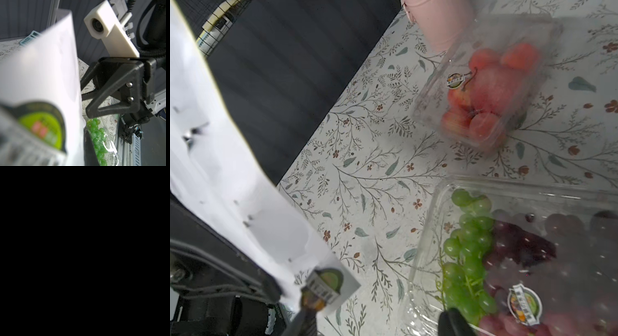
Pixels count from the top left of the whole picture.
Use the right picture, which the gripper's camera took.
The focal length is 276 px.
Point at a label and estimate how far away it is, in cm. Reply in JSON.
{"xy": [523, 304], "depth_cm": 19.1}
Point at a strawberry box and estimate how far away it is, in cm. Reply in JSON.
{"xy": [489, 82], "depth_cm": 32.7}
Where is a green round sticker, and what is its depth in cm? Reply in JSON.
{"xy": [325, 285], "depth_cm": 10.7}
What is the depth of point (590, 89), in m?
0.322
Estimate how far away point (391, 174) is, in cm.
45.4
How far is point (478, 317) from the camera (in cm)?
26.2
